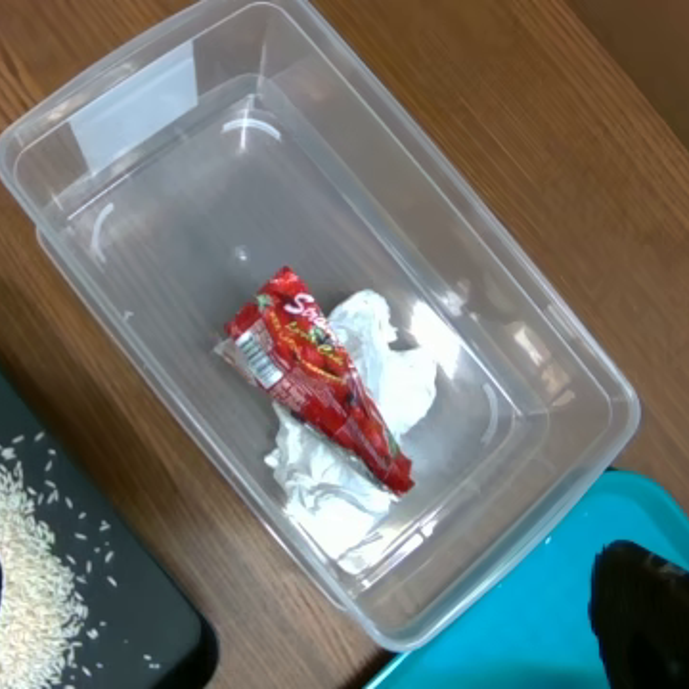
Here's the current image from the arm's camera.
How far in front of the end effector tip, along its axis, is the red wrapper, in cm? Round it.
~23 cm

